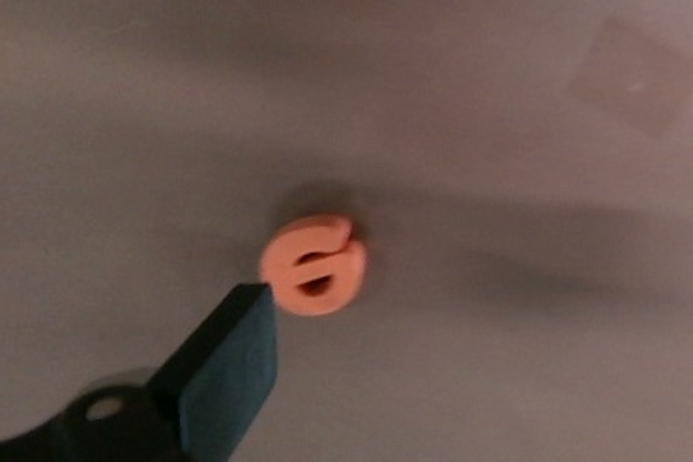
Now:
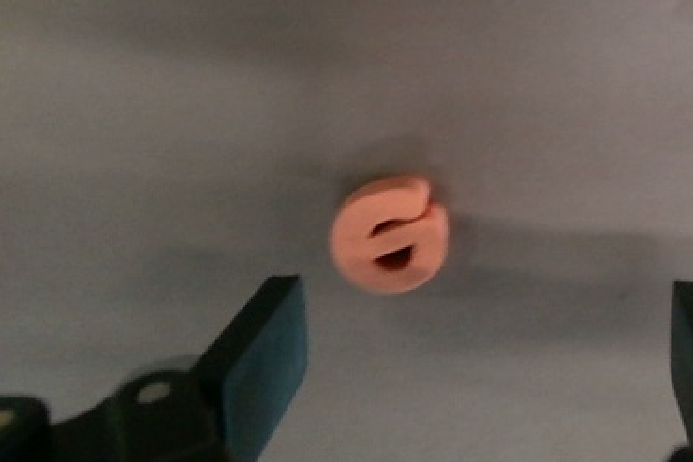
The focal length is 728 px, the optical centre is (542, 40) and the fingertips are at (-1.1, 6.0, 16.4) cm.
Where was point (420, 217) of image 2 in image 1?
[339, 252]
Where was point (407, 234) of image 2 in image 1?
[327, 265]
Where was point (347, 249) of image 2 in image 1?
[275, 274]
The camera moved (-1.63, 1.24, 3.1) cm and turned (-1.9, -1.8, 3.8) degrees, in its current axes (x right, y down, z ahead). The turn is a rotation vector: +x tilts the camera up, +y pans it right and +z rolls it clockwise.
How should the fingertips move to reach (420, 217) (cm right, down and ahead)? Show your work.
In image 1: (339, 252)
Lens distortion: small
Without the rotation = (339, 252) rotated by (1.9, 1.8, -3.8) degrees = (379, 236)
Shift in x = 379 − 420 = -41 px
Pixels from centre = 379 − 542 = -163 px
Depth = (focal length × move right − pixels from centre × move ahead) ÷ shift = (728 × (-1.63) − (-163) × 3.1) ÷ (-41) = (-1186.64 − (-505.3)) ÷ (-41) = -681.34 ÷ (-41) = 16.6 cm
Right of the camera = (x − centre x) × depth ÷ focal length = (420 − 542) × 16.6 ÷ 728 = -2.8 cm
Down from the camera = (y − centre y) × depth ÷ focal length = (217 − 40) × 16.6 ÷ 728 = 4.0 cm
Offset = (right, down, depth) − fingertips = (-2.8, 4.0, 16.6) − (-1.1, 6.0, 16.4) = (-1.7, -2.0, 0.2) cm
Between the fingers? no
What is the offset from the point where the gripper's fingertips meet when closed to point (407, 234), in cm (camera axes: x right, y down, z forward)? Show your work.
In image 1: (327, 265)
Lens distortion: small
Without the rotation = (327, 265) rotated by (1.9, 1.8, -3.8) degrees = (368, 250)
Shift in x = 368 − 407 = -39 px
Pixels from centre = 368 − 542 = -174 px
Depth = (focal length × move right − pixels from centre × move ahead) ÷ shift = (728 × (-1.63) − (-174) × 3.1) ÷ (-39) = (-1186.64 − (-539.4)) ÷ (-39) = -647.24 ÷ (-39) = 16.6 cm
Right of the camera = (x − centre x) × depth ÷ focal length = (407 − 542) × 16.6 ÷ 728 = -3.1 cm
Down from the camera = (y − centre y) × depth ÷ focal length = (234 − 40) × 16.6 ÷ 728 = 4.4 cm
Offset = (right, down, depth) − fingertips = (-3.1, 4.4, 16.6) − (-1.1, 6.0, 16.4) = (-2.0, -1.6, 0.2) cm
Between the fingers? maybe
